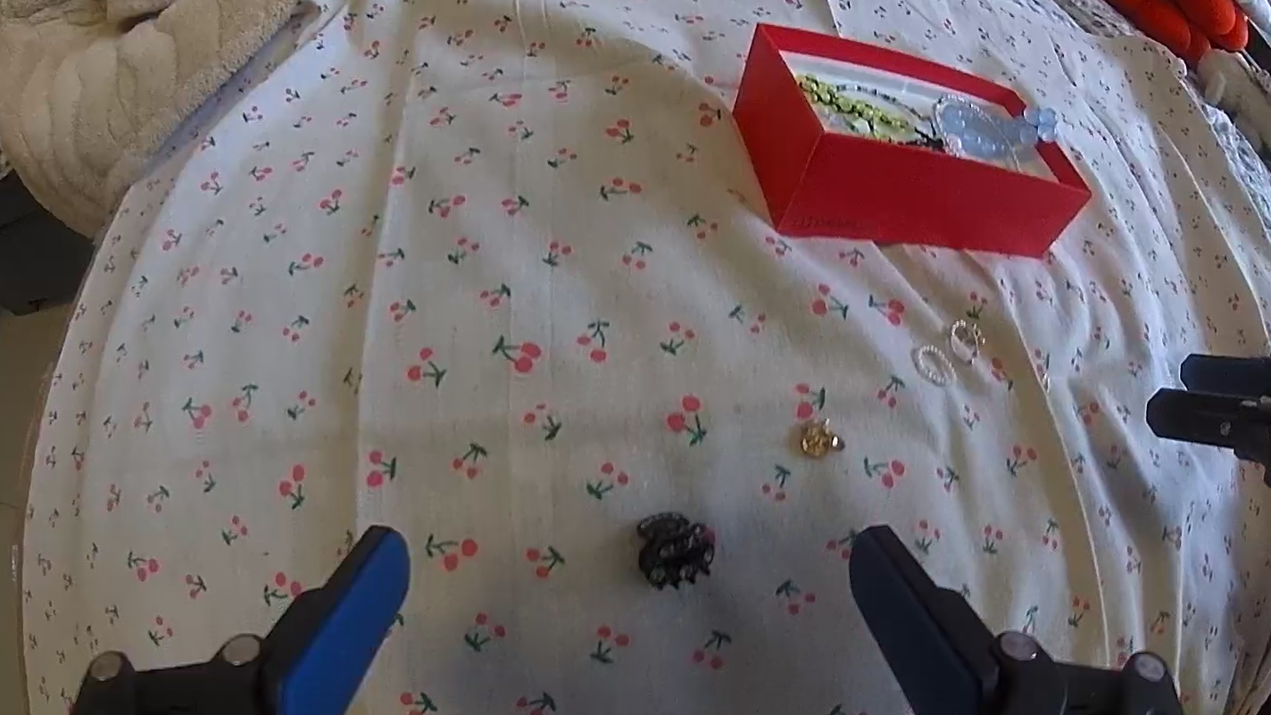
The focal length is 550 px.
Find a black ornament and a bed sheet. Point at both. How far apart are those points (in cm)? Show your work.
Black ornament: at (674, 552), depth ≈ 16.6 cm
Bed sheet: at (489, 248), depth ≈ 22.1 cm
Gap across the image ≈ 13.1 cm
Depth gap = 22.1 − 16.6 = 5.5 cm
Straight-line distance = √(gap across the image² + depth gap²) = √(13.1² + 5.5²) = 14.2 cm
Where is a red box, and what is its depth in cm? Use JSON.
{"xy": [917, 203], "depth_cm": 21.0}
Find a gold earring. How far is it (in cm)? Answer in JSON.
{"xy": [817, 437], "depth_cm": 18.9}
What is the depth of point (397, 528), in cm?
17.7
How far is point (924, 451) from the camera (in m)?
0.19
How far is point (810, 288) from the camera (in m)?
0.21
